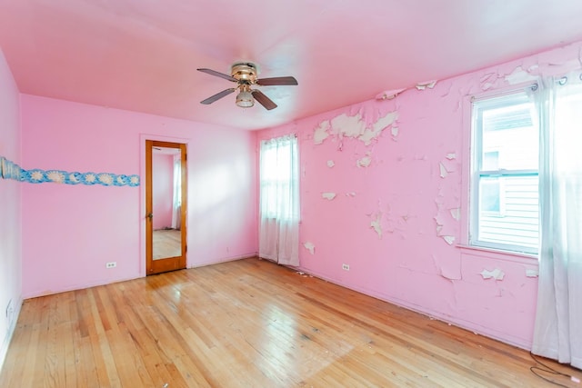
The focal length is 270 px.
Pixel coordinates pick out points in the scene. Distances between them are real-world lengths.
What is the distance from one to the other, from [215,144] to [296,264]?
266 cm

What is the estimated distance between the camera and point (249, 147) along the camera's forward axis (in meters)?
5.53

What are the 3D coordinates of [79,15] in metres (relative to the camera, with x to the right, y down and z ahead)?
(-1.44, -1.21, 1.83)

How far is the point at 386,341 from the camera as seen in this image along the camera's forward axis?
98.5 inches

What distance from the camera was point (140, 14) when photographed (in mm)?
1801

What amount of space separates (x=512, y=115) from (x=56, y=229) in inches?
216

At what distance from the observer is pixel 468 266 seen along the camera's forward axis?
271cm

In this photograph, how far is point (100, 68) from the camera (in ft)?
8.63

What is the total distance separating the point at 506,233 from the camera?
2.55 metres

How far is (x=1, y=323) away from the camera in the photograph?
2.21 meters

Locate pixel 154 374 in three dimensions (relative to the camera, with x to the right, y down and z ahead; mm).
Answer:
(-1041, 1377, 2047)

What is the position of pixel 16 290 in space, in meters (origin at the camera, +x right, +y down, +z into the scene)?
(-3.06, 1.08, 3.01)

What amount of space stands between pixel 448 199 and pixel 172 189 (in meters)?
4.10

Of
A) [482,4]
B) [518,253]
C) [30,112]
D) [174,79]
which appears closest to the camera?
[482,4]

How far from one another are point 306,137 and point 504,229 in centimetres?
291

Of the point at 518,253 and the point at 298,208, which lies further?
the point at 298,208

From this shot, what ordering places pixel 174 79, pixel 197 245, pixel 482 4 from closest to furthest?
pixel 482 4 < pixel 174 79 < pixel 197 245

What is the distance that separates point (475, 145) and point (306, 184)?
2401 mm

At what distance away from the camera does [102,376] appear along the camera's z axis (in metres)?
2.03

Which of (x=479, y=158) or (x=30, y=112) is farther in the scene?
(x=30, y=112)

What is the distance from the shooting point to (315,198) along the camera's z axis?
4344mm

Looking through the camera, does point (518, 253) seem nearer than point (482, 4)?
No

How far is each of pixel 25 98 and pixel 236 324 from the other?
3.85 meters
